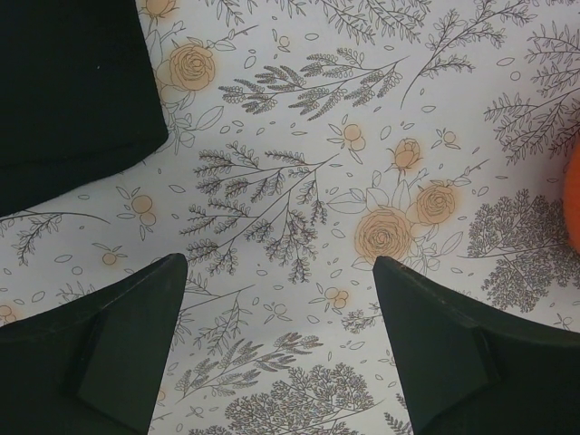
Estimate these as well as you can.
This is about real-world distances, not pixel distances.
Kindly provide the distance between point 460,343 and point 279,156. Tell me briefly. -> The distance of point 460,343 from point 279,156 is about 0.164m.
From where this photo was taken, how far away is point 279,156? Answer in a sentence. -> As far as I can tell, point 279,156 is 0.222m from the camera.
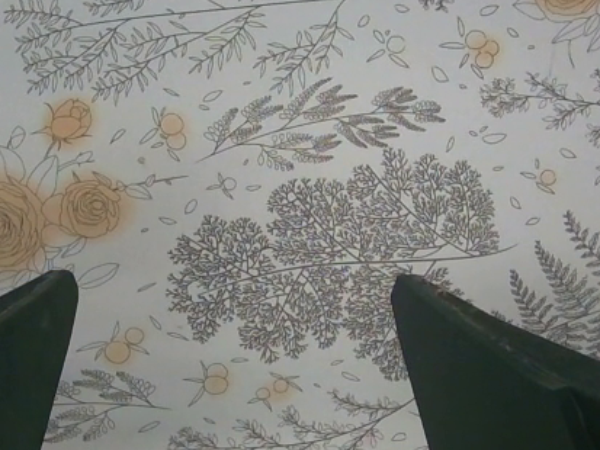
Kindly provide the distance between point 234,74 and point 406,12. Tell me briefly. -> The distance of point 234,74 from point 406,12 is about 0.082m.
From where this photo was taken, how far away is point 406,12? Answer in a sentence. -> As far as I can tell, point 406,12 is 0.259m from the camera.
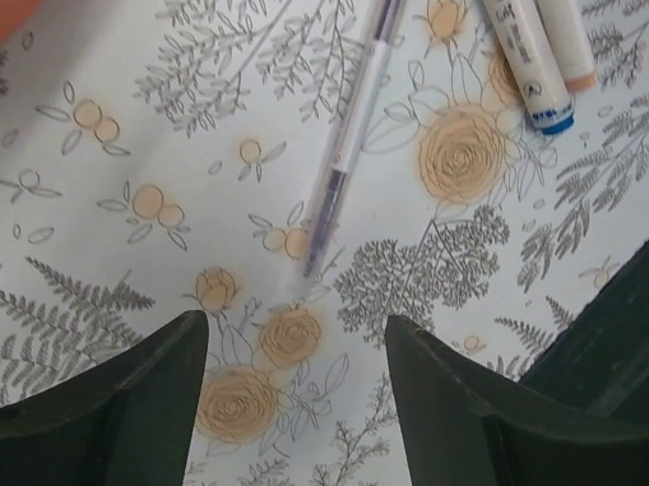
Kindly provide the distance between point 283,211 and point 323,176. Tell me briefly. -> The distance of point 283,211 from point 323,176 is about 0.021m.
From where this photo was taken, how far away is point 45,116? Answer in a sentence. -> As far as I can tell, point 45,116 is 0.170m from the camera.
